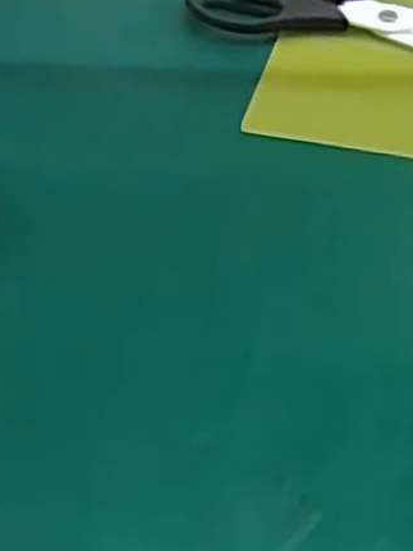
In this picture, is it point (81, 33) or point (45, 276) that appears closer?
point (45, 276)

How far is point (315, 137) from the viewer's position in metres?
0.450

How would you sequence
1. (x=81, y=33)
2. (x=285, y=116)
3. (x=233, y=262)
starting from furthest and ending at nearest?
(x=81, y=33) → (x=285, y=116) → (x=233, y=262)

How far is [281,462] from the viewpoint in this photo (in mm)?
335

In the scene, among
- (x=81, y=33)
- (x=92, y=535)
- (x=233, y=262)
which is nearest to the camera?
(x=92, y=535)

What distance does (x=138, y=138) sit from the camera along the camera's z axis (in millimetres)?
463

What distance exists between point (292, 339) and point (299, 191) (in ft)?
0.297

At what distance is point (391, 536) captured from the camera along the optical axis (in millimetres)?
304

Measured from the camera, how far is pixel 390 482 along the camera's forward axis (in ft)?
1.046

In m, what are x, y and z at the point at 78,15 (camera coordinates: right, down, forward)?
(-0.074, -0.152, 0.529)

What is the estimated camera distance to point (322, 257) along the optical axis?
0.406m

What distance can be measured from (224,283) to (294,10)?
0.620 feet

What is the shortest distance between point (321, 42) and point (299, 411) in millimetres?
235

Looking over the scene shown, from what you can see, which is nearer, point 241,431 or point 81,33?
point 241,431

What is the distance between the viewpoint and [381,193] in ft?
1.388

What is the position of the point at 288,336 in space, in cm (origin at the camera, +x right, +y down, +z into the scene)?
(3.7, 2.8, 38.0)

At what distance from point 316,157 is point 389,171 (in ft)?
0.126

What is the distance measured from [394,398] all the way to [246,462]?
0.067 m

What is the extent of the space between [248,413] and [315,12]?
260 millimetres

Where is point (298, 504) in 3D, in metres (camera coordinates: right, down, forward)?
(0.035, 0.088, 0.321)

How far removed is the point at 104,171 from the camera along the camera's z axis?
1.484 feet

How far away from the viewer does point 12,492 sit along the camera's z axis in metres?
0.345

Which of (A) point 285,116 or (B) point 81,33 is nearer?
(A) point 285,116
